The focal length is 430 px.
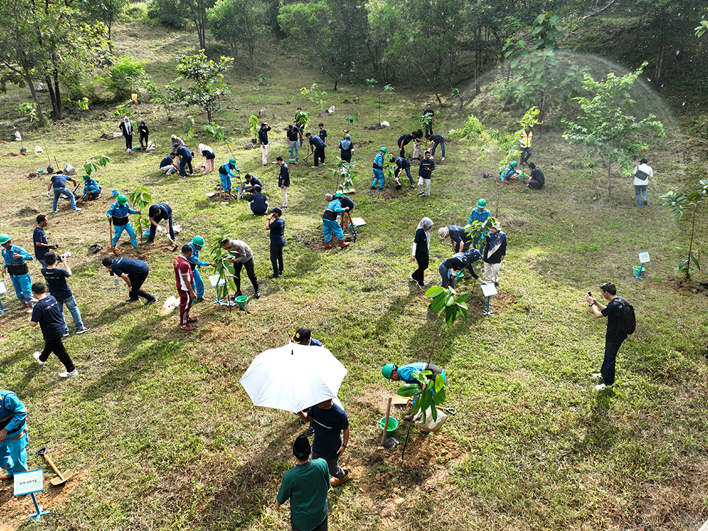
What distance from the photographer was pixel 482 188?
1752cm

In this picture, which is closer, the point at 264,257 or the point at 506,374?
the point at 506,374

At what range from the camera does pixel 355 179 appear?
16411 millimetres

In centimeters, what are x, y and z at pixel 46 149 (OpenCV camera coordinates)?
(-1604, -606, 2245)

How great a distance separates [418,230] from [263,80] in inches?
1306

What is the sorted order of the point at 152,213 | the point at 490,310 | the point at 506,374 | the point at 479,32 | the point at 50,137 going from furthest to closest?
1. the point at 479,32
2. the point at 50,137
3. the point at 152,213
4. the point at 490,310
5. the point at 506,374

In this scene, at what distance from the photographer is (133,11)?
144 ft

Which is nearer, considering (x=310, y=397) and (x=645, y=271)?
(x=310, y=397)

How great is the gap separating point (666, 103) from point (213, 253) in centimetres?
2356

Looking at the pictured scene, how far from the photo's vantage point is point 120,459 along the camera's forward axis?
21.2 ft

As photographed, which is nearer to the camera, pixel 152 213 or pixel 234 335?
pixel 234 335

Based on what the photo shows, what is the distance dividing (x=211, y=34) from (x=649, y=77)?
3826cm

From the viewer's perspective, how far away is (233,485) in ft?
19.9

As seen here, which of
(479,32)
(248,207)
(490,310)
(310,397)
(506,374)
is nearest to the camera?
(310,397)

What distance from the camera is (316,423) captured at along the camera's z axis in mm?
5502

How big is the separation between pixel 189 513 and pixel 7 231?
42.8ft

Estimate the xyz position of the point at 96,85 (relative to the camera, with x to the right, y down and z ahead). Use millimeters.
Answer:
(-17681, -12389, 29575)

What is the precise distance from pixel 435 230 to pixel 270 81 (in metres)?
30.8

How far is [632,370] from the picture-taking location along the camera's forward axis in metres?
7.92

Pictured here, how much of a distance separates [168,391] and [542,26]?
21.4m

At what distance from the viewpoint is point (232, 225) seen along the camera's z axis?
14284 millimetres

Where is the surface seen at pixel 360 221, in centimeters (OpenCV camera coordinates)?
(19, -137, 1334)

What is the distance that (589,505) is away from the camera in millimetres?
5645
